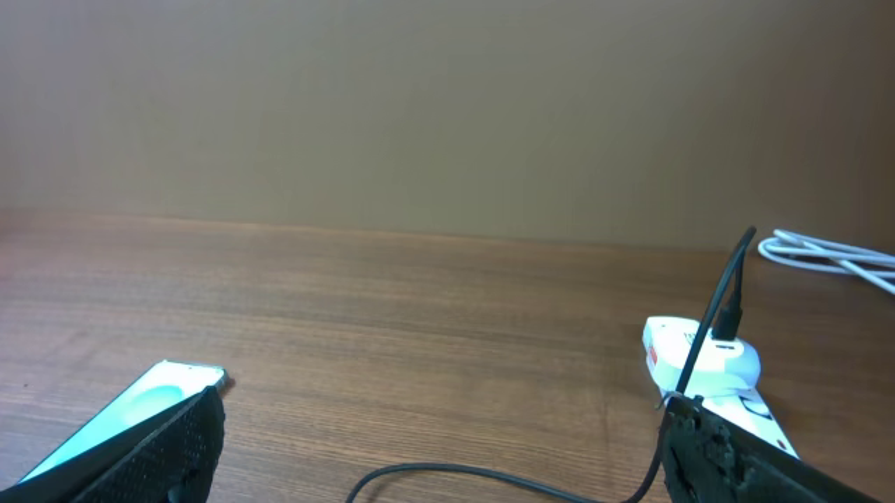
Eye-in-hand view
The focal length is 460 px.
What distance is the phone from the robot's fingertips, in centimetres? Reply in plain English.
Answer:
The gap from the gripper tips to the phone is around 34.9 centimetres.
